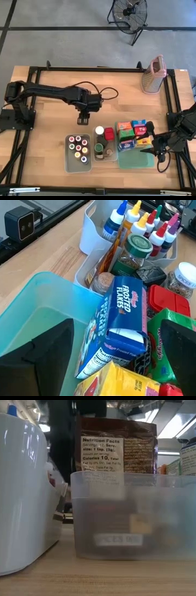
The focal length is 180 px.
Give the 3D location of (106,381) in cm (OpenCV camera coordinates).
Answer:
(0.5, 5.7, 12.0)

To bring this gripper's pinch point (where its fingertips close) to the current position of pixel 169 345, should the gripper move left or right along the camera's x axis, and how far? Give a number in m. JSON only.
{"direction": "right", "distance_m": 0.025}

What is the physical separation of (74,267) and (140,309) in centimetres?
22.4

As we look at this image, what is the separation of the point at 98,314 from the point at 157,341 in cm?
7.0

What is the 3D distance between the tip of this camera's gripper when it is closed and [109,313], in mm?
46

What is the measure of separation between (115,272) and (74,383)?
17.8cm

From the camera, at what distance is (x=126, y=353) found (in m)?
0.147

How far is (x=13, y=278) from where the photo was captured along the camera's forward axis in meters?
0.293

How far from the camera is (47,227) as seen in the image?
39.7cm

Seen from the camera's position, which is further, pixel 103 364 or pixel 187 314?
pixel 187 314

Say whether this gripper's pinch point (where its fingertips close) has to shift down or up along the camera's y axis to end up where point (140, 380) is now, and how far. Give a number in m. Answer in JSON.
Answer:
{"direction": "down", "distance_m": 0.041}

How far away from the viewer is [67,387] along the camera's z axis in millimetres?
221

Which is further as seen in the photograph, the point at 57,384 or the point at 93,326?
the point at 93,326

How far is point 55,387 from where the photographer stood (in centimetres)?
7.8

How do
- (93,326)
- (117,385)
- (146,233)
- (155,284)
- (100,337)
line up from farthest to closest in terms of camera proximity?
(146,233) → (155,284) → (93,326) → (100,337) → (117,385)

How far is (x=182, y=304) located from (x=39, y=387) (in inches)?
9.49

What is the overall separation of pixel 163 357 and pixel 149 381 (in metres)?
0.036

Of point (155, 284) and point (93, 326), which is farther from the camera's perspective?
point (155, 284)

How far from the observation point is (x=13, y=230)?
0.307 meters

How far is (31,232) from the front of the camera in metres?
0.346

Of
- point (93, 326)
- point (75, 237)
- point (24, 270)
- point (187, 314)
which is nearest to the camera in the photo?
point (93, 326)

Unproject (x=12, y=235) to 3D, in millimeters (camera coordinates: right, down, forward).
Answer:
(-151, -111, 316)

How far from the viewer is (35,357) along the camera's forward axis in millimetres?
62

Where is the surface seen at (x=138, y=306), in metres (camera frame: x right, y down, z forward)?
(0.036, 0.008, 0.156)

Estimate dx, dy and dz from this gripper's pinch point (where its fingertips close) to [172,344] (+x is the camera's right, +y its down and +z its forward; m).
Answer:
(0.025, 0.006, -0.018)

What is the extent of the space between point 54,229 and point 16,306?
0.253 meters

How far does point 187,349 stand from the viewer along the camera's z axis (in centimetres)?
7.7
